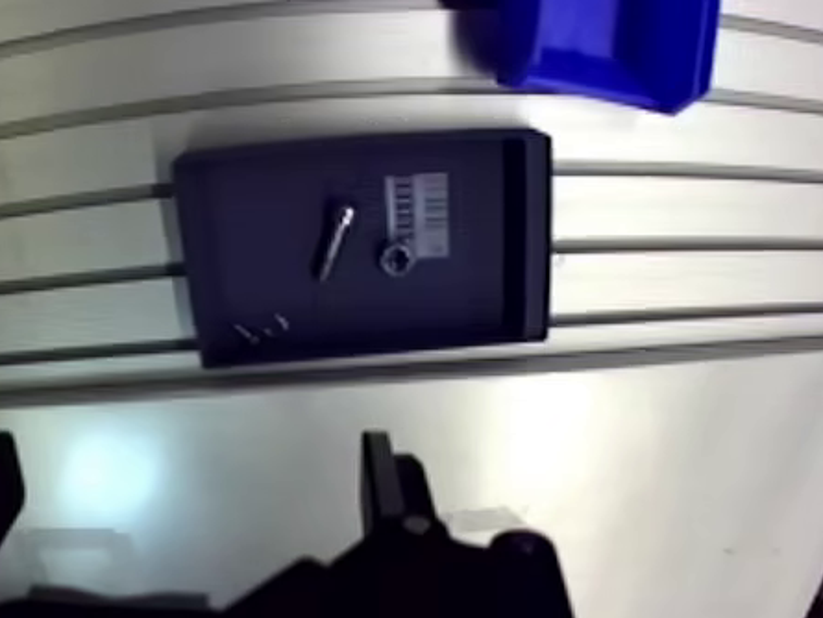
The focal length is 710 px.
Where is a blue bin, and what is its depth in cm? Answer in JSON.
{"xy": [620, 52], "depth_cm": 36.4}
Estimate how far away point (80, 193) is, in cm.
40.0
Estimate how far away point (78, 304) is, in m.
0.43
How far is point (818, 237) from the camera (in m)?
0.41
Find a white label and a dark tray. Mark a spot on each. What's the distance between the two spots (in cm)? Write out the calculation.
White label: at (417, 195), depth ~ 39.8 cm
Dark tray: at (261, 195), depth ~ 39.8 cm
Difference in the image plane ~ 8.9 cm
Depth difference = 39.8 - 39.8 = 0.0 cm
Distance = sqrt(difference in the image plane**2 + depth difference**2) = sqrt(8.9**2 + 0.0**2) = 8.9 cm
